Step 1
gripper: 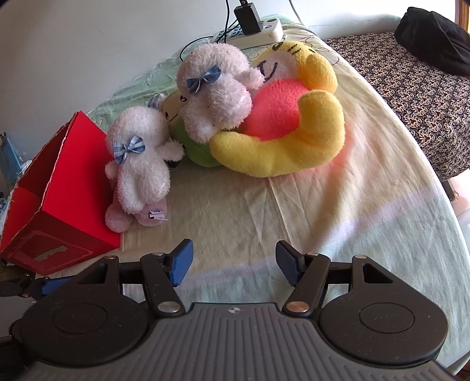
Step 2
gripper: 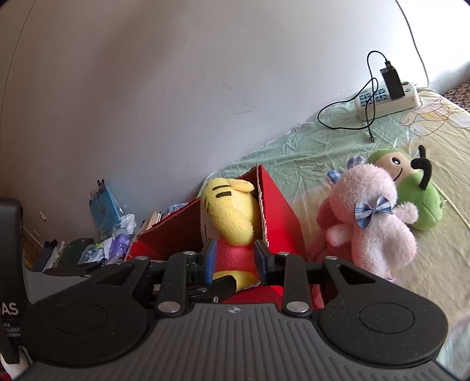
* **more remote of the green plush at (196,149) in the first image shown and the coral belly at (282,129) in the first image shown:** The green plush
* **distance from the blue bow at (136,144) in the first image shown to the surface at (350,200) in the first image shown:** 22.5cm
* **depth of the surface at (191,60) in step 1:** 18.9cm
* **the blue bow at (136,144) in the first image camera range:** 21.5cm
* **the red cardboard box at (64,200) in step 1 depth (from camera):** 20.3cm
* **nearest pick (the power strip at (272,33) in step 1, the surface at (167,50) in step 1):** The power strip at (272,33) in step 1
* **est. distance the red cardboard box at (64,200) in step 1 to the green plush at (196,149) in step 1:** 17.4cm
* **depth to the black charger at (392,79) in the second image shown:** 32.5cm
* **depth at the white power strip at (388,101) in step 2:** 36.5cm
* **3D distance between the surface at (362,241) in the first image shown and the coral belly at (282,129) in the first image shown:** 12.1cm
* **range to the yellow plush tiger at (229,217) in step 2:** 20.6cm
